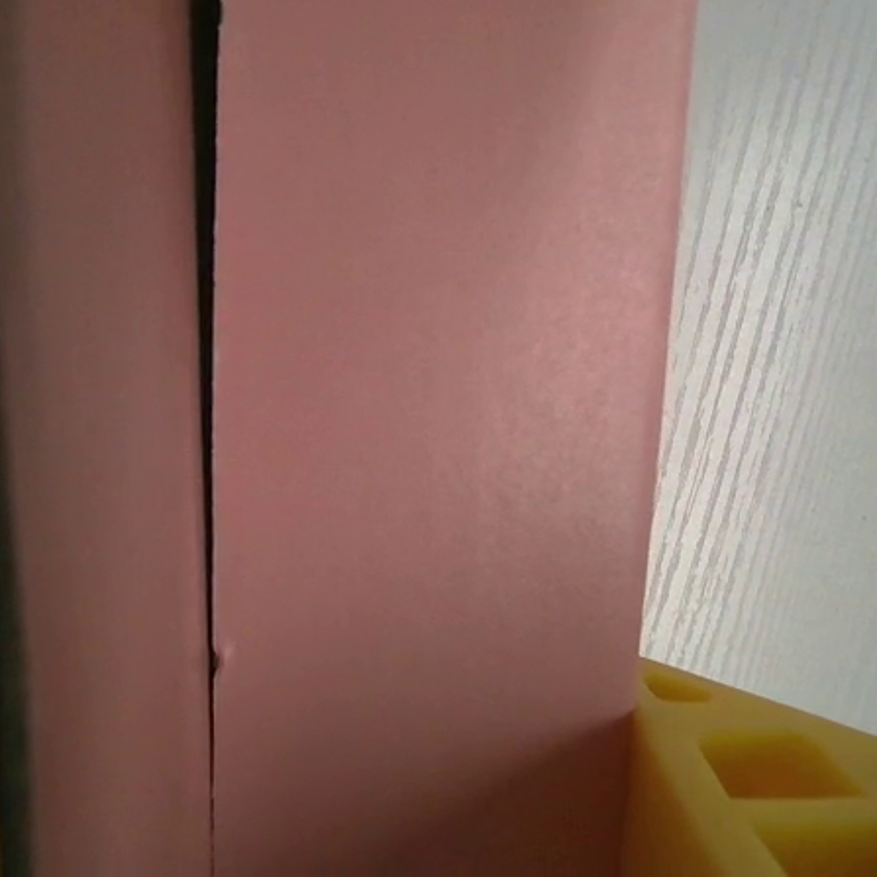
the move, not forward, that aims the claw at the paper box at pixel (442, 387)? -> right: 1 mm, up: 45 mm
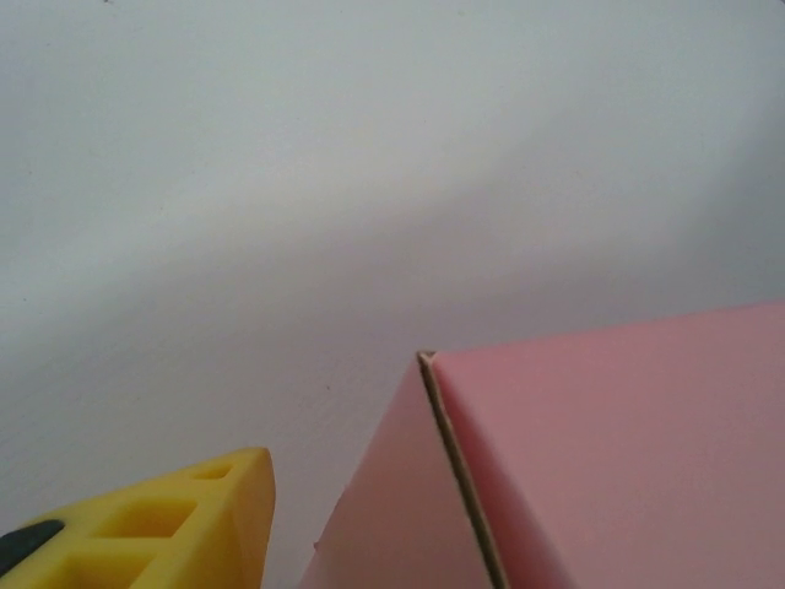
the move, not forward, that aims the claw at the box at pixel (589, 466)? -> right: 23 mm, up: 27 mm
